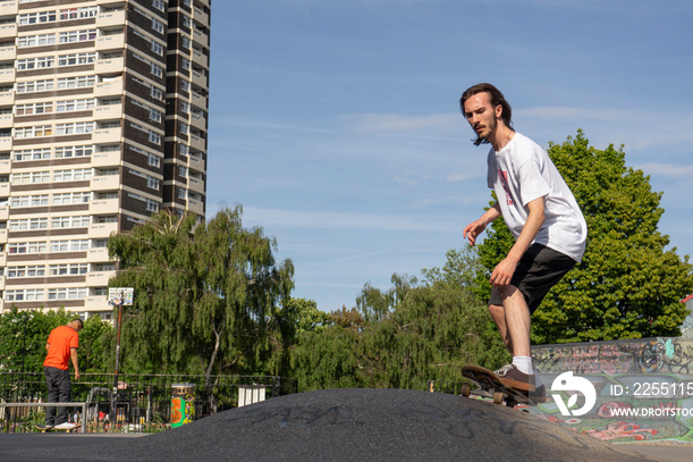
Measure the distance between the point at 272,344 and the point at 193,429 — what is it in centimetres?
3342

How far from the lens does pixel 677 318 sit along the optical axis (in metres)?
30.4

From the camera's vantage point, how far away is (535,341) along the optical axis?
3115 centimetres

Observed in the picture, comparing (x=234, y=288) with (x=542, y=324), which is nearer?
(x=542, y=324)

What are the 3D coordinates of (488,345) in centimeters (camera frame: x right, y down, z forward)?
(799, 646, 4506)

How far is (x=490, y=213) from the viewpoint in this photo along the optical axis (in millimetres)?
6101

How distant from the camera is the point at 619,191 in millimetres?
31394

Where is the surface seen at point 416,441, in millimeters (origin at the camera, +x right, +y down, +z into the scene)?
(405, 1208, 4604)

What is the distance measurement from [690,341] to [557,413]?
3055 mm

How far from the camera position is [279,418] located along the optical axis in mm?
4974

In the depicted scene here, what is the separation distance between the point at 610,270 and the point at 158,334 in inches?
776

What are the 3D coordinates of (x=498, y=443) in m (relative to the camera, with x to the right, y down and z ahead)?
(0.89, 1.25, 4.70)

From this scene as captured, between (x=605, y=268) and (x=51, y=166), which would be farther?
(x=51, y=166)

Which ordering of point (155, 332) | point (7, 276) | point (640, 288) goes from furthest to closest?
1. point (7, 276)
2. point (155, 332)
3. point (640, 288)

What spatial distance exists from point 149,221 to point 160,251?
210 centimetres

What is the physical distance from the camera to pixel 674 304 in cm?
3050

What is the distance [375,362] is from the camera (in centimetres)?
4296

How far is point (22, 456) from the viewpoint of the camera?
188 inches

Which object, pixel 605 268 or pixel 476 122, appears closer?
pixel 476 122

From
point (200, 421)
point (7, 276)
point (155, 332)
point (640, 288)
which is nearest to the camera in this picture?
point (200, 421)

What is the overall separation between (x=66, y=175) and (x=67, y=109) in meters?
6.52

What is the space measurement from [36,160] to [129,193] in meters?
9.91

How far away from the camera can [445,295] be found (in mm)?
44306
